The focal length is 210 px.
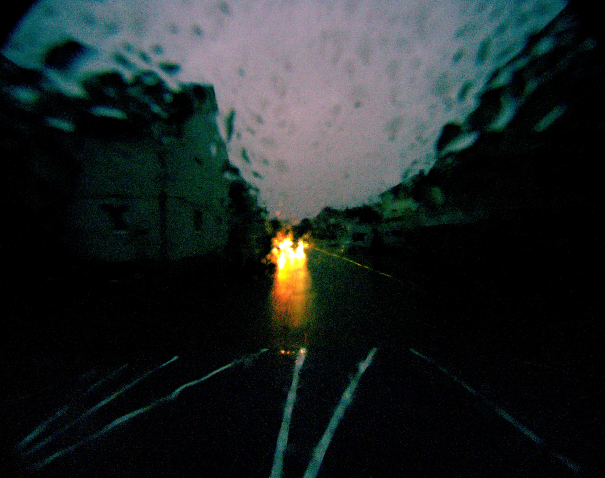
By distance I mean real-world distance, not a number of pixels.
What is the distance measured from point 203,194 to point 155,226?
3607mm

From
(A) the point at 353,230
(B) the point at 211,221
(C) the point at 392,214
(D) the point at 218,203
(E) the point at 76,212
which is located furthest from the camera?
(C) the point at 392,214

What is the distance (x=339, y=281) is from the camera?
8.35 metres

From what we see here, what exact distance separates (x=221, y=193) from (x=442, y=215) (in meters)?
14.8

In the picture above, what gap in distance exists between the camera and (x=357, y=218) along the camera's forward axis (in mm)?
47344

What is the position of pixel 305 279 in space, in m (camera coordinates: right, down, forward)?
(0.06, 1.61, 8.96)

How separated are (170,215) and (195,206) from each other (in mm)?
2134

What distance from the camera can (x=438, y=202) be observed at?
45.2ft

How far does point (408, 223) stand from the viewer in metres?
20.8

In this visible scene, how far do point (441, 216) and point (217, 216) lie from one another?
1441 cm

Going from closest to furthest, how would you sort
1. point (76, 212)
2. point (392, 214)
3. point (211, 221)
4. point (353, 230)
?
point (76, 212)
point (211, 221)
point (353, 230)
point (392, 214)

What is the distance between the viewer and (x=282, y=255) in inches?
905

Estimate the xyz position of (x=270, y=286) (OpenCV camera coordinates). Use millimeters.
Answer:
(-1194, 1646, 7679)

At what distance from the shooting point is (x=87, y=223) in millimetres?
8790

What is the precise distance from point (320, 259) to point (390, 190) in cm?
2802

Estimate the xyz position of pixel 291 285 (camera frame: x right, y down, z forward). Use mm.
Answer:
(-463, 1624, 7824)

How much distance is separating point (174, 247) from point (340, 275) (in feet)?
24.1

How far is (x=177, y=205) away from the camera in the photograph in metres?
9.26

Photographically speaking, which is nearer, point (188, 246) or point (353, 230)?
point (188, 246)

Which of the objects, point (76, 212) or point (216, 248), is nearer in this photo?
point (76, 212)

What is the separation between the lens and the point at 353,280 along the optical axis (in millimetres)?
8380

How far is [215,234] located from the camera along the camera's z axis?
548 inches

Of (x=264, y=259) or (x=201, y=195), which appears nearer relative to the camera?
(x=264, y=259)
